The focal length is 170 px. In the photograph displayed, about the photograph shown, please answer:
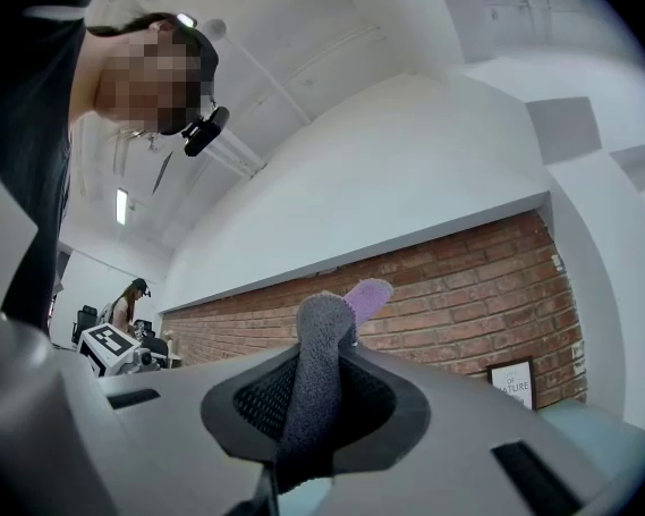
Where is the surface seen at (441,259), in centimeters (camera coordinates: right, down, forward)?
(45.9, 0.2, 58.5)

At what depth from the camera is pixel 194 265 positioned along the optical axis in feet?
6.397

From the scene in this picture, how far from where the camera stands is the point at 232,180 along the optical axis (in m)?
2.175

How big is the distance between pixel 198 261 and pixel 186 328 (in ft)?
3.080

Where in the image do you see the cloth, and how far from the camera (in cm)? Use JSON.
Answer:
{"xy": [320, 363], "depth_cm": 8.3}

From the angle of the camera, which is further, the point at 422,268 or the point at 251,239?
the point at 251,239

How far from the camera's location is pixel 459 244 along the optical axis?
56.1 cm

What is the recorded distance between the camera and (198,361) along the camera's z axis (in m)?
1.336

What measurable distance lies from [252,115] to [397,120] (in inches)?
61.31

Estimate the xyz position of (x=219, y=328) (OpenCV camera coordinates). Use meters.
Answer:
(-0.904, 0.616, 1.296)

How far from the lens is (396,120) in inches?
32.63

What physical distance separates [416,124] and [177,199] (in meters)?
3.448

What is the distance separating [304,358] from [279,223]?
104.5cm

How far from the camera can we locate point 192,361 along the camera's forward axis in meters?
1.432

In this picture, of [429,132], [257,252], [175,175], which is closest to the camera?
[429,132]

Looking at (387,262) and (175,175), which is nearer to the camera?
(387,262)

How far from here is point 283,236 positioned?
976 millimetres

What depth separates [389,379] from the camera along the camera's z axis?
0.201 ft
